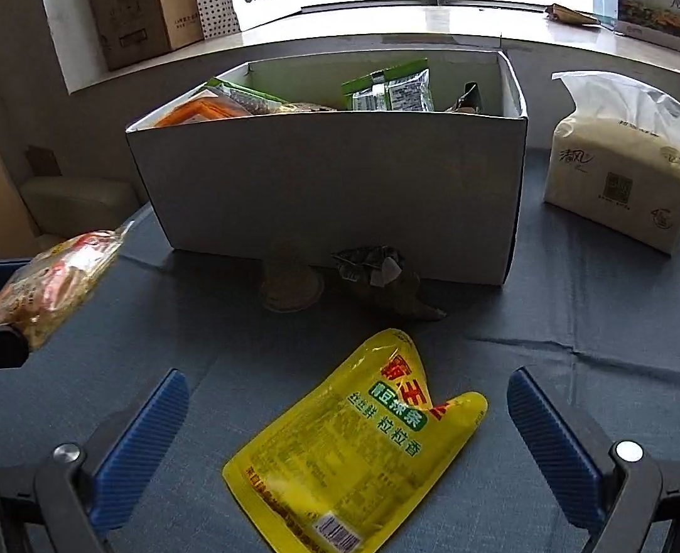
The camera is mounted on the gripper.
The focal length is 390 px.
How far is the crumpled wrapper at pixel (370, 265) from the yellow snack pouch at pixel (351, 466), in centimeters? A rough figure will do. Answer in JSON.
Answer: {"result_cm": 12}
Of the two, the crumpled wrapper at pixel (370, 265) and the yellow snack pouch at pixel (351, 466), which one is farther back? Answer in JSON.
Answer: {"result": "crumpled wrapper"}
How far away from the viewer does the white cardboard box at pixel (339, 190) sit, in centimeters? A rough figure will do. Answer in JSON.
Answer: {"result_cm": 24}
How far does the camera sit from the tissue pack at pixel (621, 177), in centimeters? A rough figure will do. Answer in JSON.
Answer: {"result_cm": 24}
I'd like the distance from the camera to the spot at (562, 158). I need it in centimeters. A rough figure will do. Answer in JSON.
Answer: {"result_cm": 28}
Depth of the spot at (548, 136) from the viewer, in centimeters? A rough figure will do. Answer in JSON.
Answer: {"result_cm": 39}
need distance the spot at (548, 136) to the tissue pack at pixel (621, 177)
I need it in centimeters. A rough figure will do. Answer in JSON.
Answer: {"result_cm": 18}
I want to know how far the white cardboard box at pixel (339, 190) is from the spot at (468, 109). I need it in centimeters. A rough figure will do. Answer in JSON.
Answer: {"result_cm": 13}
